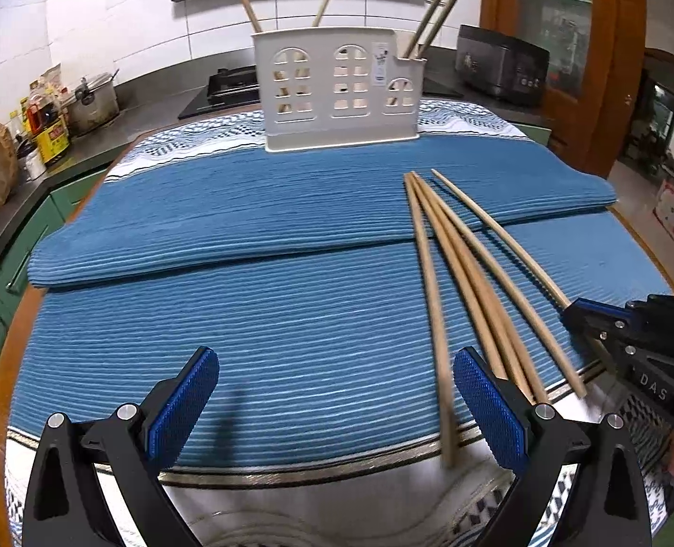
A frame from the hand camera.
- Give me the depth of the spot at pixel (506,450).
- About 6.4 cm.
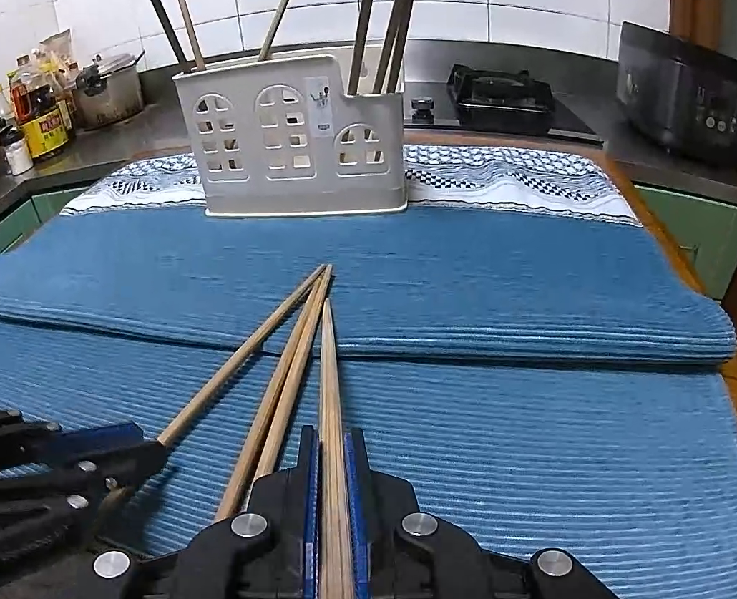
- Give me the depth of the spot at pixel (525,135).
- About 67.0 cm.
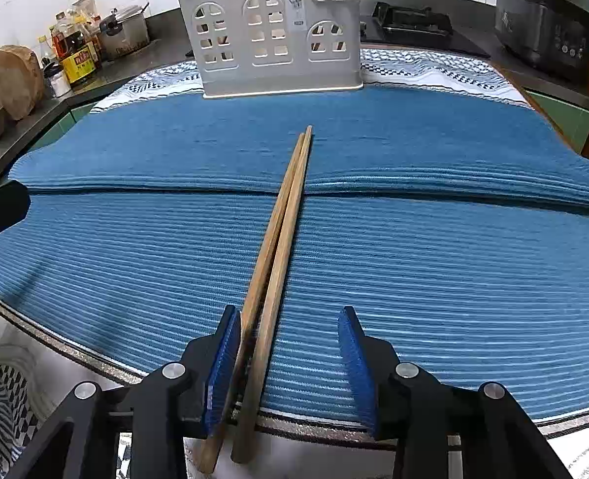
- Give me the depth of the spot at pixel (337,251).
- About 17.4 cm.
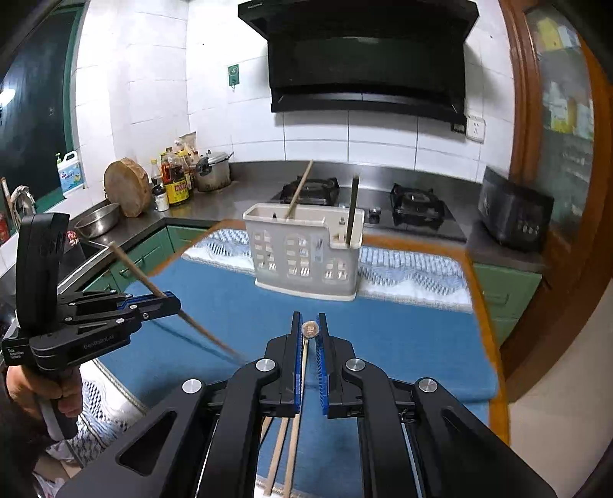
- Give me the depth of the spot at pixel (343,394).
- About 6.9 cm.
